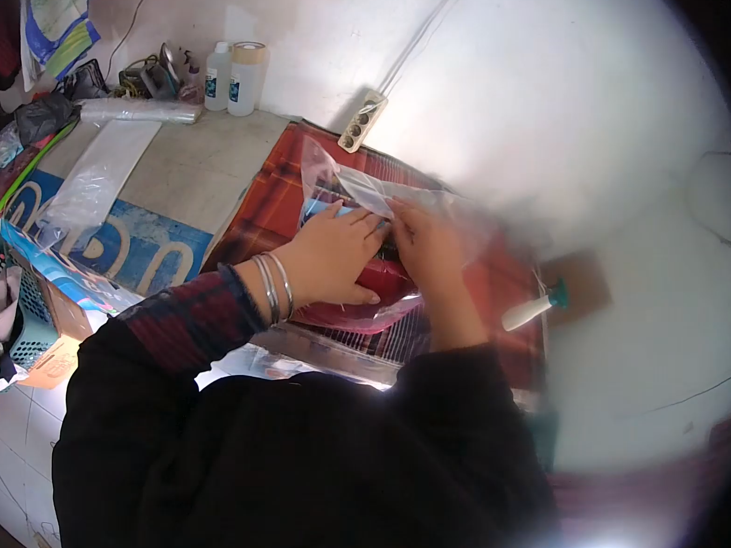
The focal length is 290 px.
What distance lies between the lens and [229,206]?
22.91 inches

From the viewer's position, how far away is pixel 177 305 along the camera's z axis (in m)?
0.209

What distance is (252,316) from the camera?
24.0cm

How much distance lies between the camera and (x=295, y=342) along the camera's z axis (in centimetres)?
53.2

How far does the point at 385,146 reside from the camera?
2.802 feet

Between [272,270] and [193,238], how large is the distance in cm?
39.3

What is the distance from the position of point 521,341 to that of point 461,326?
1.878 ft

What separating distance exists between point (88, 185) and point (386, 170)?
0.834 m

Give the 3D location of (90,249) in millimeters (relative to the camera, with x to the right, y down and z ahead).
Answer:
(-576, -63, 397)

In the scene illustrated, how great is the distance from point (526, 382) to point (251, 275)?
87.4cm

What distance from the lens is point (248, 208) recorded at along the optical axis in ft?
1.923

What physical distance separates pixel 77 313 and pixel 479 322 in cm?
142.8

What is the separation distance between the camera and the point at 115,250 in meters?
0.430

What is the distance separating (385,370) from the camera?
0.572m

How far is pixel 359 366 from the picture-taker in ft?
1.825

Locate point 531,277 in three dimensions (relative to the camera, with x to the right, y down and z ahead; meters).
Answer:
(0.619, 0.007, 0.933)

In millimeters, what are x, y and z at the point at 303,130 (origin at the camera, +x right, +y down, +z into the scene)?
(-171, -430, 766)

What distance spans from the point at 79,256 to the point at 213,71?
0.605 m
